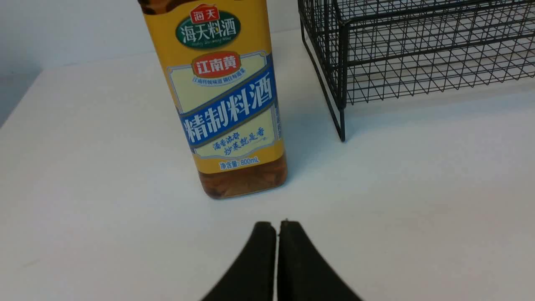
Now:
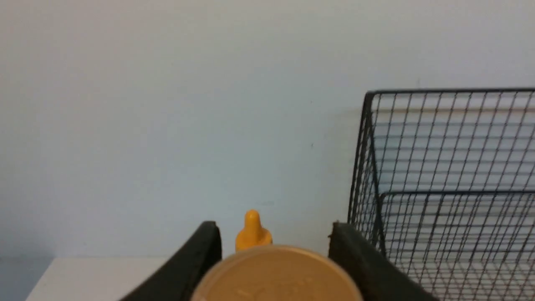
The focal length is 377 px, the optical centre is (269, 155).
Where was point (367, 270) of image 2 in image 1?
on the gripper
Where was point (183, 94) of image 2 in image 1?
out of view
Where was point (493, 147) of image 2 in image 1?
out of view
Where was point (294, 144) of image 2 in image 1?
out of view
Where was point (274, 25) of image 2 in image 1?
out of view
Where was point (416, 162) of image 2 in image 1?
out of view
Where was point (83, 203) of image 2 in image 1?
out of view
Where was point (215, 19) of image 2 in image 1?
out of view
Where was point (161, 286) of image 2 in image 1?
on the gripper
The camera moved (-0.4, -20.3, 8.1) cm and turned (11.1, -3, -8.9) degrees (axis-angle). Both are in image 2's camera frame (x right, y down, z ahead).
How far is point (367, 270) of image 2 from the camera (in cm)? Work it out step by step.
Match in image 1: it moves with the camera, so can't triangulate
Depth ~ 8.6 cm
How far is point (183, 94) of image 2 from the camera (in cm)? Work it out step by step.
Match in image 1: out of view, so can't triangulate
Depth ~ 38.1 cm
